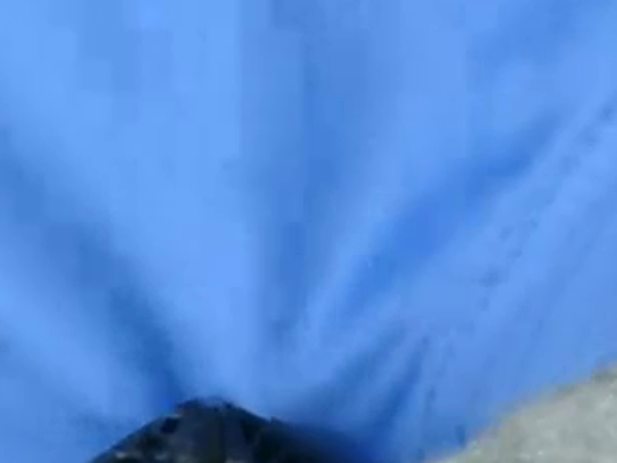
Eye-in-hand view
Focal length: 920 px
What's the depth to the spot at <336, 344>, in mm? That's 121 millimetres.
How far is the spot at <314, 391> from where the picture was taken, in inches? The camera is 4.8 inches from the spot at <314, 391>.
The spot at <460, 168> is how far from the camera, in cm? It's about 11.6 centimetres away.
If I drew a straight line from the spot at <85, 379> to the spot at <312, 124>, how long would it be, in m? roughly 0.046 metres
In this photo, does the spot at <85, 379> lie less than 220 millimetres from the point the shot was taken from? Yes
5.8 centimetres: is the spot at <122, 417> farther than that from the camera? Yes
